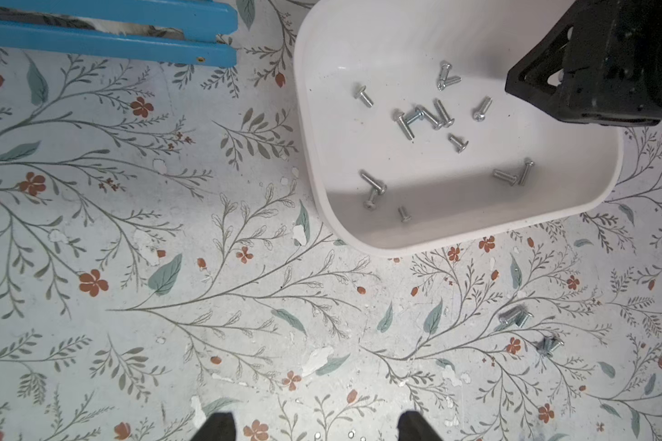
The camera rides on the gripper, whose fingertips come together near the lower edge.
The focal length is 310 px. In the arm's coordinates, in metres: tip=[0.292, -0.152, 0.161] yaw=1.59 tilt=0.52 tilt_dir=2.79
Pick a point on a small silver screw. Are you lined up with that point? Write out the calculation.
Small silver screw: at (480, 111)
Going straight down, the gripper lands at: (285, 323)
Gap right in the image ≈ 0.178 m
Gap up in the image ≈ 0.175 m
Image right, in the arm's axes = (cos(yaw), sin(yaw)) = (cos(1.59), sin(1.59)) = (-0.019, 1.000)
Image up, in the arm's axes = (-sin(yaw), cos(yaw)) = (-1.000, -0.019)
Move = gap right × image right + gap up × image up = 0.178 × (-0.019, 1.000) + 0.175 × (-1.000, -0.019) = (-0.178, 0.175) m
Target = tip + move = (0.292, -0.152) + (-0.178, 0.175) = (0.114, 0.023) m
Distance to move = √((-0.178)² + 0.175²) = 0.250 m
Lined up (within 0.02 m)? 0.250 ≥ 0.02, so no
